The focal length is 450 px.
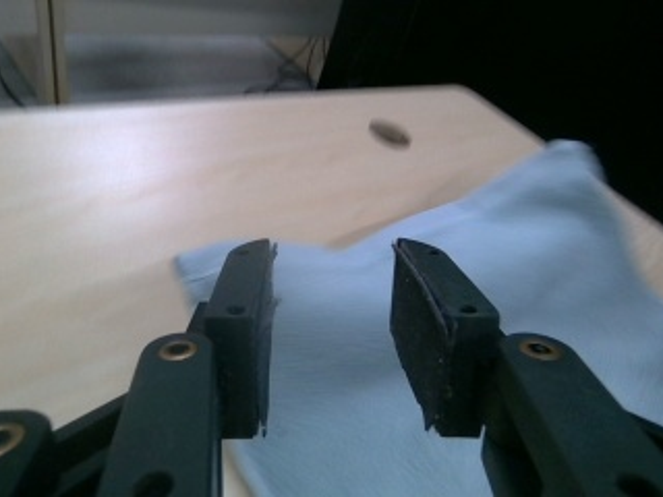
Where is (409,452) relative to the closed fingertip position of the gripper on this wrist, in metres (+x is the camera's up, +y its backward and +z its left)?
(-0.100, -0.127, -0.041)

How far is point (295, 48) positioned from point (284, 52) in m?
0.077

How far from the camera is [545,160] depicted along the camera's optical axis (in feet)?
1.250

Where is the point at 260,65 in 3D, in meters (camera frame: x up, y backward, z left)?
(0.838, -2.031, 0.330)

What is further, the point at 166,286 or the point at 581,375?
the point at 166,286

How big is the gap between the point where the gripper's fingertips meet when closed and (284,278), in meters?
0.180

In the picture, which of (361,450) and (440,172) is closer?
(361,450)

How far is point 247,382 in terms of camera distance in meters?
0.074

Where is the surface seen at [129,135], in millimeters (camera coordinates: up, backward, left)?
(89, -342, 160)

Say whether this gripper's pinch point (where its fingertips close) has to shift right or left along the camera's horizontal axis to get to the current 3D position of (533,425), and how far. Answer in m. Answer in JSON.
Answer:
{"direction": "right", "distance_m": 0.026}

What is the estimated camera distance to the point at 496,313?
7.5 cm

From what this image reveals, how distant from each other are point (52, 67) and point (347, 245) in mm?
1340

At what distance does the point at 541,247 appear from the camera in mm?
342

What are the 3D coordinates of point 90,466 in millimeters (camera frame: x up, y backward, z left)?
(-30, -58, 33)

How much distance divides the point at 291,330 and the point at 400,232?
0.132 m

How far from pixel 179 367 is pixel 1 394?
0.594 feet

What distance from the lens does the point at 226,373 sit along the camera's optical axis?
7.3cm

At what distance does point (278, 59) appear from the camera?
2139mm

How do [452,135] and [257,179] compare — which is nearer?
[257,179]

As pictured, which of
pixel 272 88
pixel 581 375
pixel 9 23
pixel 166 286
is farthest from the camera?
pixel 272 88

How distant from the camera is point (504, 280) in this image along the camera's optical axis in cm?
32.1

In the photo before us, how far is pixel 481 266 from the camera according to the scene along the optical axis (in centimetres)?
32.3

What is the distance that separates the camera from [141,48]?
5.834 ft

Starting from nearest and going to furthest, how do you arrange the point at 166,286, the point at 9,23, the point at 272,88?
the point at 166,286, the point at 9,23, the point at 272,88

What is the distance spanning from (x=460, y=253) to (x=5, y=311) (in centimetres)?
28.3

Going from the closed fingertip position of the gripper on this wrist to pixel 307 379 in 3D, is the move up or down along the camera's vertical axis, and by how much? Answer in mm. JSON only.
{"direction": "down", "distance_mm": 65}

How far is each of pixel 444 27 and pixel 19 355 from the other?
148.2 centimetres
